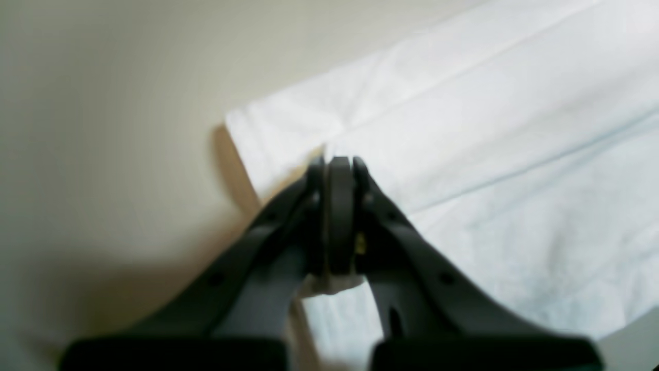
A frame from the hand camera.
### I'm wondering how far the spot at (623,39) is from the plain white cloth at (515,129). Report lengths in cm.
approx. 6.5 cm

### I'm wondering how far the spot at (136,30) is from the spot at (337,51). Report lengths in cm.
approx. 11.6 cm

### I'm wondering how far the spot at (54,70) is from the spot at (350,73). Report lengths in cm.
approx. 17.9 cm

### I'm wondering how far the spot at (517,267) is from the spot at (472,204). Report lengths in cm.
approx. 4.2 cm

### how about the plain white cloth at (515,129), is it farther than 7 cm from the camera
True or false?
true

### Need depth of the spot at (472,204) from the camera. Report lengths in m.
approx. 0.149 m

